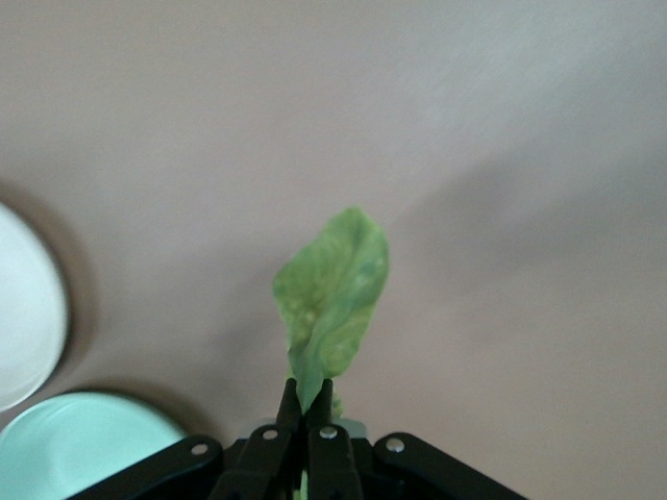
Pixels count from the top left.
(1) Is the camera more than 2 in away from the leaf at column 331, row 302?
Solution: yes
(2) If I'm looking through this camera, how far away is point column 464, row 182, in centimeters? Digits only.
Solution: 30
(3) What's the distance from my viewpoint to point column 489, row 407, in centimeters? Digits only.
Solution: 33
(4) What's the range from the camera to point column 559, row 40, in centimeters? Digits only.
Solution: 27
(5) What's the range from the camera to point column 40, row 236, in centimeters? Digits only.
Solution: 33
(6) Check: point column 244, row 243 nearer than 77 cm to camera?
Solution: yes
